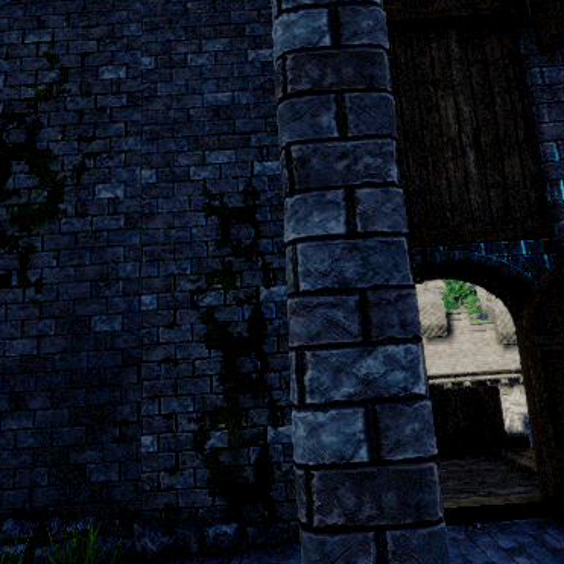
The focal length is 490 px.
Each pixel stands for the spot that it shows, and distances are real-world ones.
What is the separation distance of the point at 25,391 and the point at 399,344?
5041 mm

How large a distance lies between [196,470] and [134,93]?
4.45m

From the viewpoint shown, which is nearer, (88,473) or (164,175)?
(88,473)

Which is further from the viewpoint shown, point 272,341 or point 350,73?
point 272,341

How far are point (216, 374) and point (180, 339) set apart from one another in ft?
1.84

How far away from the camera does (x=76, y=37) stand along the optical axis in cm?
612

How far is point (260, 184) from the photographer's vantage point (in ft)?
18.7

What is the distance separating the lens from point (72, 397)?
547 cm

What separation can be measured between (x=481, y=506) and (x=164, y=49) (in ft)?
21.7

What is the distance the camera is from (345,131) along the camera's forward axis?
73.3 inches

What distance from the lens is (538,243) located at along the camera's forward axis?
18.1 ft

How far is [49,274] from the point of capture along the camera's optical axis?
5.68 metres

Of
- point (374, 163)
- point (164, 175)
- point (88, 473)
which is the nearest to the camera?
point (374, 163)

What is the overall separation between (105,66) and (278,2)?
4848 millimetres

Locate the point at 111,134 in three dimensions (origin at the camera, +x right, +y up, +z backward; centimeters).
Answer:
(-205, 180, -590)

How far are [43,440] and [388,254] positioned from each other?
16.4 feet

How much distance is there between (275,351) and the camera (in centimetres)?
541

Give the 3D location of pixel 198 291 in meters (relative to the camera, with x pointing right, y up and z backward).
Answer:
(-0.93, -0.09, -5.56)

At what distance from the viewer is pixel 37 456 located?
5.40 metres

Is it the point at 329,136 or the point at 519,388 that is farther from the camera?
the point at 519,388

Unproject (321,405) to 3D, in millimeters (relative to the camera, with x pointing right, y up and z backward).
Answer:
(141, -422, -1709)

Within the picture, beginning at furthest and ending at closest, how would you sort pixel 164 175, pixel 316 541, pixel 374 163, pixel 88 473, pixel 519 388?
pixel 519 388 → pixel 164 175 → pixel 88 473 → pixel 374 163 → pixel 316 541

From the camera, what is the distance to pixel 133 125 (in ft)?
19.4
